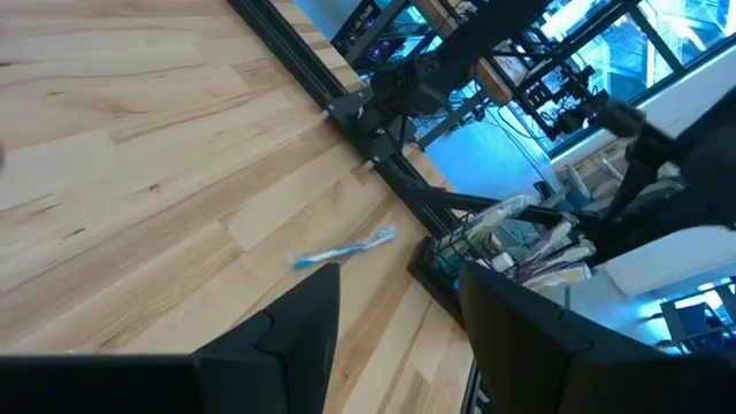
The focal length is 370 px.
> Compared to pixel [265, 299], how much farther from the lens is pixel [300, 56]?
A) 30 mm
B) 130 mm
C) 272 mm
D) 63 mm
C
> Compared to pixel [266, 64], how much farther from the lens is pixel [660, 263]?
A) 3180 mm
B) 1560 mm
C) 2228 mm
A
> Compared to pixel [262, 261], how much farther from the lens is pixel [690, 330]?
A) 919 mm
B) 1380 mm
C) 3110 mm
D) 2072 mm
C
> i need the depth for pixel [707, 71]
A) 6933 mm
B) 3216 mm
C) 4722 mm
B
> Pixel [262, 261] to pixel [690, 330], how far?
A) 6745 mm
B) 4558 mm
B
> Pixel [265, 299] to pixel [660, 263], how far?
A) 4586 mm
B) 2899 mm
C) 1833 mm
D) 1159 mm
A
